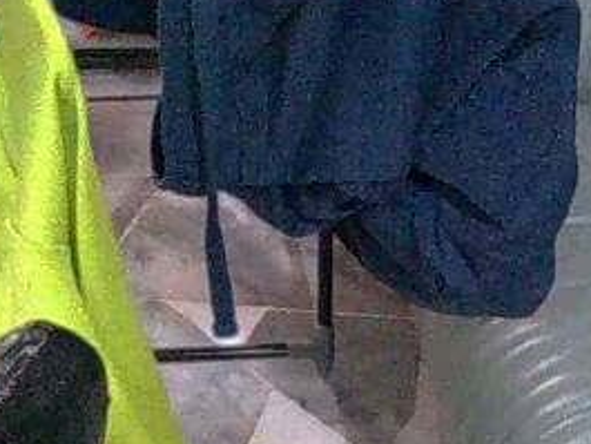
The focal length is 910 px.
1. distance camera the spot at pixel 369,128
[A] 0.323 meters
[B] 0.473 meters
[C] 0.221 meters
B
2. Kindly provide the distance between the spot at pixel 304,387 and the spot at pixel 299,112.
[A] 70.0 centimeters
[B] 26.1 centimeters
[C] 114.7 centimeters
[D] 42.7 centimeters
A
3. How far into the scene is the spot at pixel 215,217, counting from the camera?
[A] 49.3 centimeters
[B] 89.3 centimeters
A
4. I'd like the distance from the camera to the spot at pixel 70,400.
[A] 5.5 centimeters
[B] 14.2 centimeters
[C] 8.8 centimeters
C
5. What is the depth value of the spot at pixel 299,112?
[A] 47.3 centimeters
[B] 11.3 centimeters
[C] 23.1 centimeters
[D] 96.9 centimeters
A
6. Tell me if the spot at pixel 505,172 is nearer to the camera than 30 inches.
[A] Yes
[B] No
A
